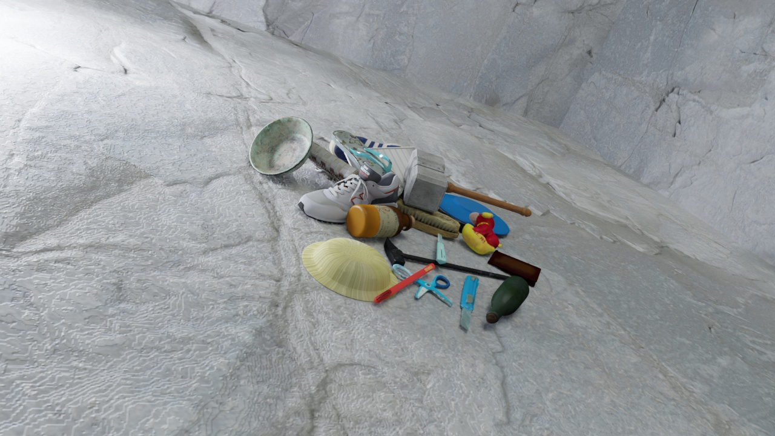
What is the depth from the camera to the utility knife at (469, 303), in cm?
105.8
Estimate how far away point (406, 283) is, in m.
0.999
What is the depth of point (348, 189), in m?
1.135
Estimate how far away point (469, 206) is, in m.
1.481
